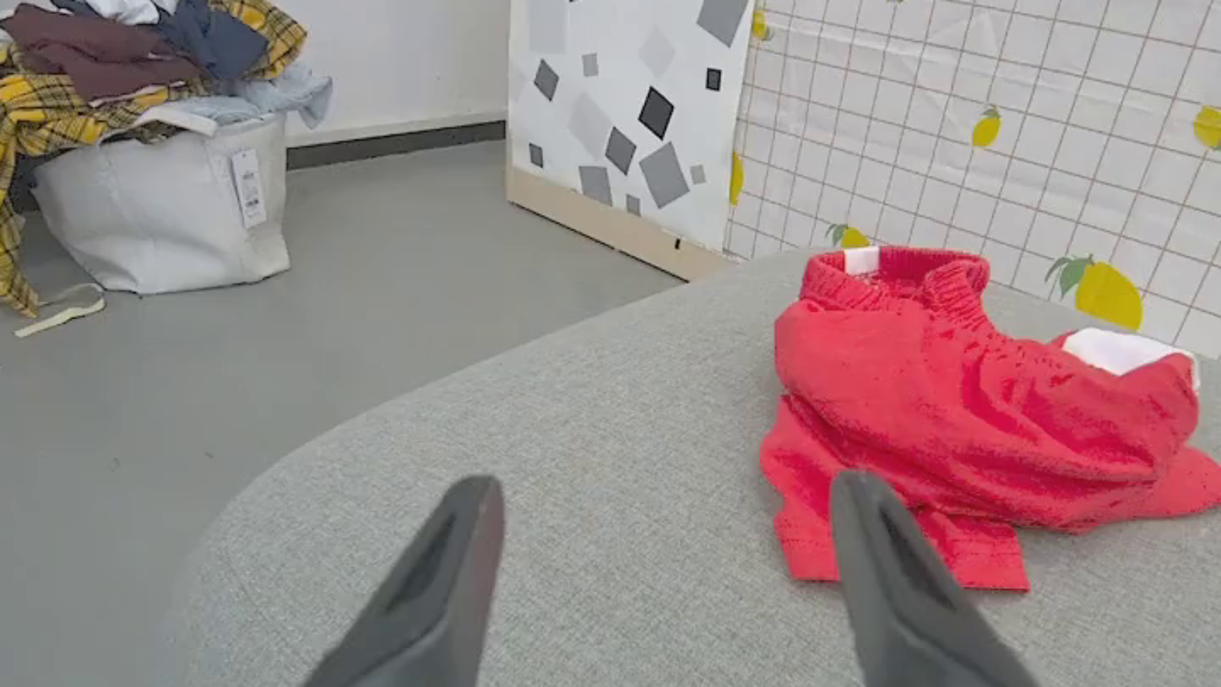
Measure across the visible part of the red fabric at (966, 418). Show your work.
Real size ≈ 14.4 cm
Endpoints: (779, 409), (1193, 431)
Apparent size = sqrt((1193 - 779)^2 + (431 - 409)^2) = 415 px
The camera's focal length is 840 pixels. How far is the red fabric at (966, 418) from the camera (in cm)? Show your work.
Depth = focal length * real size / apparent size = 840 * 14.4 / 415 = 29.1 cm
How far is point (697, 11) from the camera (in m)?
1.144
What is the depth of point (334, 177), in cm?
163.5
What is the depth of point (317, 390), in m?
1.017
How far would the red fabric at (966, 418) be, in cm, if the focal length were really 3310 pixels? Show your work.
Depth = focal length * real size / apparent size = 3310 * 14.4 / 415 = 114.9 cm
